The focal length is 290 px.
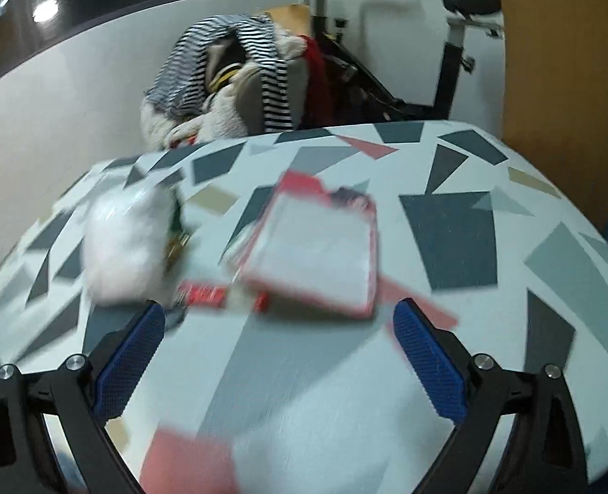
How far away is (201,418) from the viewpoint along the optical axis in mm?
155

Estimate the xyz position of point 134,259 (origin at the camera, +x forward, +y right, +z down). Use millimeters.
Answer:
(211, -142, 13)

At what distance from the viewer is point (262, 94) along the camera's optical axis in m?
0.66

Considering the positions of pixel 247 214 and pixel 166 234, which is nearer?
pixel 166 234

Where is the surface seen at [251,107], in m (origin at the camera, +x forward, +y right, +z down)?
(0.655, -0.129, -0.354)

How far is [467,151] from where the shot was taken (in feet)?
1.20

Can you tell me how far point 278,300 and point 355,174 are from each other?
21.0 cm

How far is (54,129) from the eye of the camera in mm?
723

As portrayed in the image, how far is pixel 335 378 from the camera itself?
0.17m

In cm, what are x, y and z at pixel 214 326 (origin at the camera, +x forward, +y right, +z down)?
(21.2, -7.0, 6.4)

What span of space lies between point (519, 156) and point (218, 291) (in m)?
0.49

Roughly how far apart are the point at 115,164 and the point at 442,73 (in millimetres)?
977

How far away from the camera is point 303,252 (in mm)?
215

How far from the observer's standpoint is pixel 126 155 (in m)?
0.99

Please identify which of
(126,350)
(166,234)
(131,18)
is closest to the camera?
(126,350)

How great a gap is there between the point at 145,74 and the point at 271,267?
3.825 feet

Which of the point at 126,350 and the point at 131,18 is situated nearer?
the point at 126,350

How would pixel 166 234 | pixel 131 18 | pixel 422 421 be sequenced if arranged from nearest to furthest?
1. pixel 422 421
2. pixel 166 234
3. pixel 131 18

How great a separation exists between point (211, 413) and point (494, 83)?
1.20m

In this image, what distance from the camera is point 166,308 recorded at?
230 mm

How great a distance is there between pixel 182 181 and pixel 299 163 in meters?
0.20

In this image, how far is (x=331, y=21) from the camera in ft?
2.94
